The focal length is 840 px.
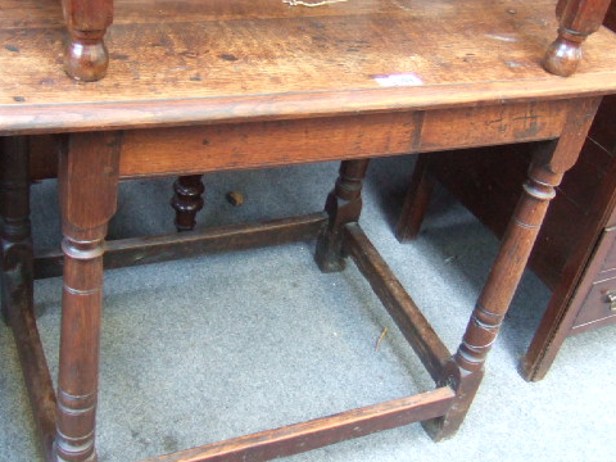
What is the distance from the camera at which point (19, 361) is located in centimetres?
154

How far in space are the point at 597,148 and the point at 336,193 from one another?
1.80 feet

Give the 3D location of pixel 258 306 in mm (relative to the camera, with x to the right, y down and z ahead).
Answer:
(-106, 161, 1792)

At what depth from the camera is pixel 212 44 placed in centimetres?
101

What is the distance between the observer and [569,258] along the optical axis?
1.61m

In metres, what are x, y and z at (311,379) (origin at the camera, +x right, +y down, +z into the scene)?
(0.01, 0.29, 1.64)

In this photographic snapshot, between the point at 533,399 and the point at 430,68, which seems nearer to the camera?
the point at 430,68

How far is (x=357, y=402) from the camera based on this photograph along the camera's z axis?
1608 mm

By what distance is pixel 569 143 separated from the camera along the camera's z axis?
122 cm

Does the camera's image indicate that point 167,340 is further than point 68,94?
Yes

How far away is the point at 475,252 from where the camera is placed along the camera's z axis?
2.10m

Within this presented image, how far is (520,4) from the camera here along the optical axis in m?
1.29

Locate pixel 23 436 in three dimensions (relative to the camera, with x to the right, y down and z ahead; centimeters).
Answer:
(-49, 35, 142)

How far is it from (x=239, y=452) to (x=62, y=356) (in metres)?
0.36

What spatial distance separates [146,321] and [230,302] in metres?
0.19

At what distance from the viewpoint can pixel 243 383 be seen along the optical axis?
5.26ft

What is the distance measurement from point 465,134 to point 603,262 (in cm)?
62

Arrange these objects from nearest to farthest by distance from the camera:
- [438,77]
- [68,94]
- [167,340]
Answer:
[68,94], [438,77], [167,340]

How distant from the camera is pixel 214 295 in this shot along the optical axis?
70.6 inches

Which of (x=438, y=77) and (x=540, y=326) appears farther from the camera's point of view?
(x=540, y=326)

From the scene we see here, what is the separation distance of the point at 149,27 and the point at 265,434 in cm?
67

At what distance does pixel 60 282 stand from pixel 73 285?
759mm

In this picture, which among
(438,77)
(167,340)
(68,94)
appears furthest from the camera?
(167,340)
